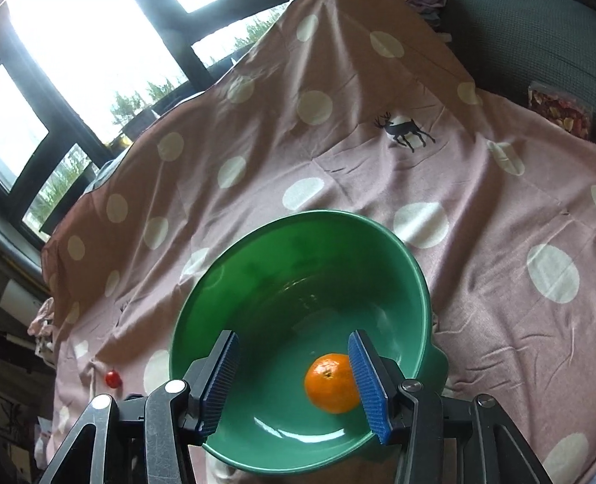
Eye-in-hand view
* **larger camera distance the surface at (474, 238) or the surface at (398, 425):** The surface at (474, 238)
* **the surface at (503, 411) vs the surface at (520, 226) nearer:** The surface at (503, 411)
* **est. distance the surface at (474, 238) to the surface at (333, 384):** 0.194 m
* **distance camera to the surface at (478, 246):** 0.217 m
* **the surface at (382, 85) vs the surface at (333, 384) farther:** The surface at (382, 85)
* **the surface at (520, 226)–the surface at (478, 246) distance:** 0.065 m
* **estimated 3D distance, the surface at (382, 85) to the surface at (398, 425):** 0.468 m
